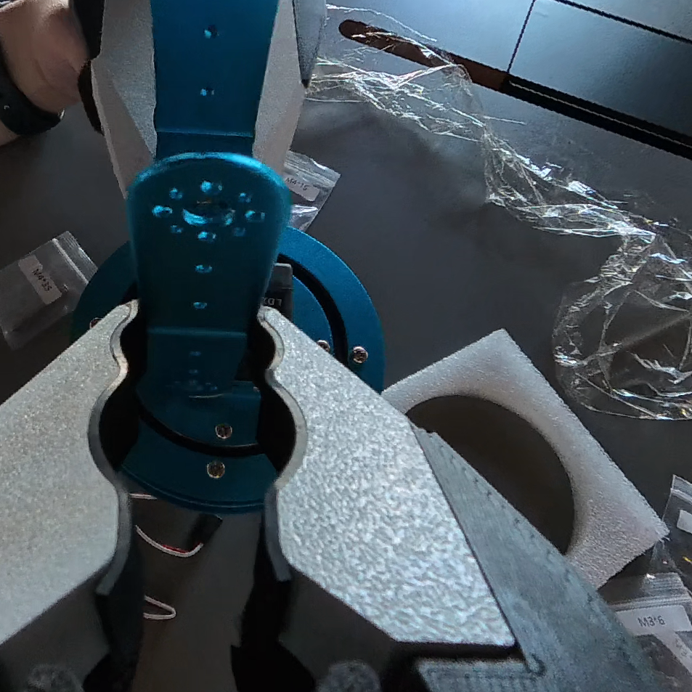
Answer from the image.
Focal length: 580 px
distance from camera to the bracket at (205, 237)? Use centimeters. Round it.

Roughly 11 centimeters

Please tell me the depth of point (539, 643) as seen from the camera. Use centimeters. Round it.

Roughly 7 centimeters

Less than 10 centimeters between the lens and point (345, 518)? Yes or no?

Yes

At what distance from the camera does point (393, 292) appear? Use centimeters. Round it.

Roughly 34 centimeters

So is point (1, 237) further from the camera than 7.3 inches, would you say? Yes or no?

Yes

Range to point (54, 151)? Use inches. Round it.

Roughly 13 inches

